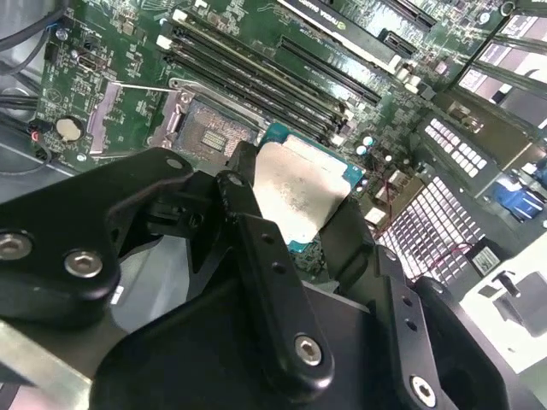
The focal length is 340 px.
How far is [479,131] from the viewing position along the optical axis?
0.21 meters

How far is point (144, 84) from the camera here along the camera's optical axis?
0.27 meters

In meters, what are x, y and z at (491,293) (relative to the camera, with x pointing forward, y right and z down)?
(0.175, 0.115, 0.047)

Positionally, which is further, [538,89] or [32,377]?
[538,89]

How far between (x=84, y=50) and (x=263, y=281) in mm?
268

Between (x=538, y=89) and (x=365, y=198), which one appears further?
(x=365, y=198)

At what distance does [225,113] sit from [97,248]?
231 mm

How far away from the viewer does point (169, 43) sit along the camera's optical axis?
0.782 feet

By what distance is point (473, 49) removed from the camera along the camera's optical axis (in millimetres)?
250

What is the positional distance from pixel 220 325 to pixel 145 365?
1.7cm

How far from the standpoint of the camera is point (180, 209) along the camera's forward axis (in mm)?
104

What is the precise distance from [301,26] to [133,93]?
143mm

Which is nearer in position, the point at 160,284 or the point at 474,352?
the point at 474,352

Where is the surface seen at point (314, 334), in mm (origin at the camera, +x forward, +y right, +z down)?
(66, 8, 26)

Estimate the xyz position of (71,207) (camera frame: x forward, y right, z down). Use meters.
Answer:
(0.070, -0.042, 0.001)

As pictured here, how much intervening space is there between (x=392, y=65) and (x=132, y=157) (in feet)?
0.54

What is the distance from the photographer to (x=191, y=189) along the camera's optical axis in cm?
10.7

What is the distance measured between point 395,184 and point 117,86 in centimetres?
23.0

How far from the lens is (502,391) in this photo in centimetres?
8.0

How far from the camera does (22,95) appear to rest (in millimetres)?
292

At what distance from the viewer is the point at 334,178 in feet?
0.47

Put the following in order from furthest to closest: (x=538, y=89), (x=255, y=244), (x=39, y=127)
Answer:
(x=39, y=127) → (x=538, y=89) → (x=255, y=244)

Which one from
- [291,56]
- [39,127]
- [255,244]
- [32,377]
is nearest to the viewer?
[32,377]
